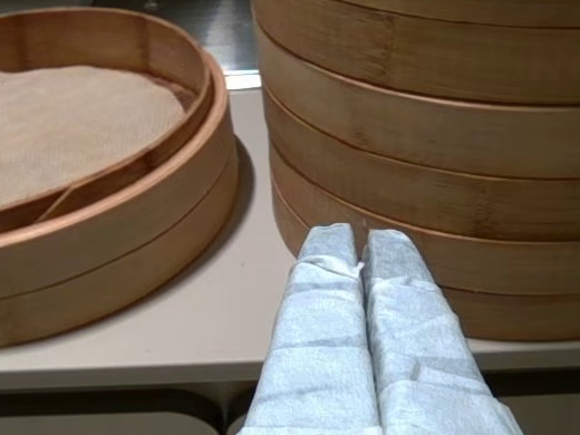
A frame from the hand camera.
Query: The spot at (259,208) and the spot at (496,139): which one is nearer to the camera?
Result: The spot at (496,139) is the nearer one.
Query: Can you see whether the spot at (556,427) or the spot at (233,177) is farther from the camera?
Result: The spot at (233,177) is farther.
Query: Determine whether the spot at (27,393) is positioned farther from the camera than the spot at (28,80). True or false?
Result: false
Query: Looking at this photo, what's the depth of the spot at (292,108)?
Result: Its depth is about 34.5 cm.
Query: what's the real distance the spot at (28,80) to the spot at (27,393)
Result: Straight line: 24.8 cm.
